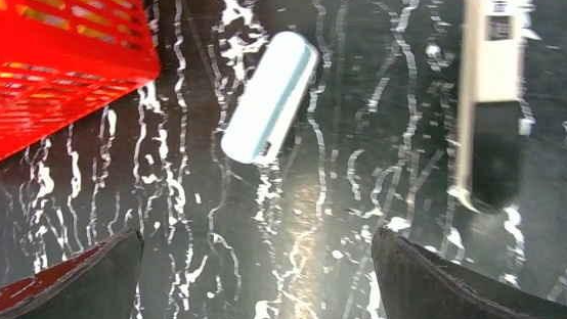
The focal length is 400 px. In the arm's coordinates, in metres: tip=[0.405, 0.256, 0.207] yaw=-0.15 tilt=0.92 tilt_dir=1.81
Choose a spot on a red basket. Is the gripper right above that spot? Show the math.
Red basket: at (41, 40)
Spot straight below the gripper: (369, 203)
Error right in the picture ≈ -0.173 m
Error up in the picture ≈ 0.110 m
Picture right, in the arm's axes = (cos(yaw), sin(yaw)) = (cos(-0.15), sin(-0.15)) = (0.989, -0.149)
Picture up, in the arm's axes = (-sin(yaw), cos(yaw)) = (0.149, 0.989)
Move = error right * picture right + error up * picture up = -0.173 * (0.989, -0.149) + 0.110 * (0.149, 0.989) = (-0.155, 0.135) m
New position = tip + move = (0.405, 0.256) + (-0.155, 0.135) = (0.250, 0.391) m
Length of the move = sqrt((-0.155)^2 + 0.135^2) = 0.206 m
Lined up (within 0.02 m)? 0.206 >= 0.02, so no
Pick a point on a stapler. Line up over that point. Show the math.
Stapler: at (269, 102)
Spot straight below the gripper: (369, 203)
Error right in the picture ≈ -0.062 m
Error up in the picture ≈ 0.077 m
Picture right, in the arm's axes = (cos(yaw), sin(yaw)) = (cos(-0.15), sin(-0.15)) = (0.989, -0.149)
Picture up, in the arm's axes = (-sin(yaw), cos(yaw)) = (0.149, 0.989)
Move = error right * picture right + error up * picture up = -0.062 * (0.989, -0.149) + 0.077 * (0.149, 0.989) = (-0.050, 0.085) m
New position = tip + move = (0.405, 0.256) + (-0.050, 0.085) = (0.355, 0.341) m
Length of the move = sqrt((-0.050)^2 + 0.085^2) = 0.099 m
Lined up before moving (within 0.02 m)? 0.099 >= 0.02, so no
